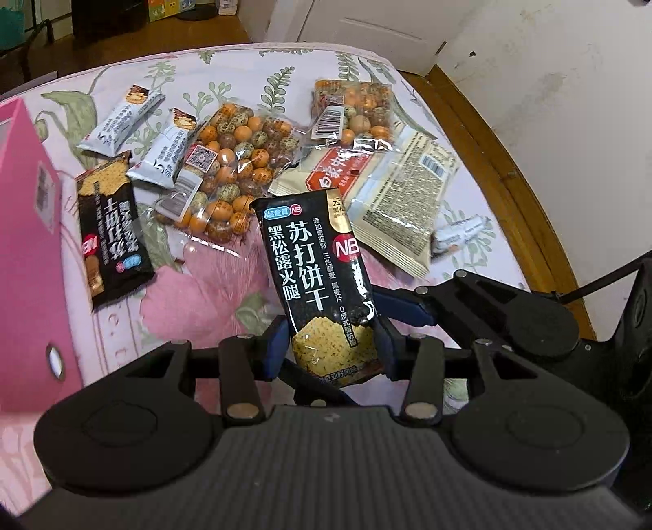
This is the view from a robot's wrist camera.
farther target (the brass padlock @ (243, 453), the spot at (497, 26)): not in frame
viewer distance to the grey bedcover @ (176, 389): no grey bedcover in view
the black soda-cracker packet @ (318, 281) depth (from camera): 16.4 cm
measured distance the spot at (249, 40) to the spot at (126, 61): 107.3 cm
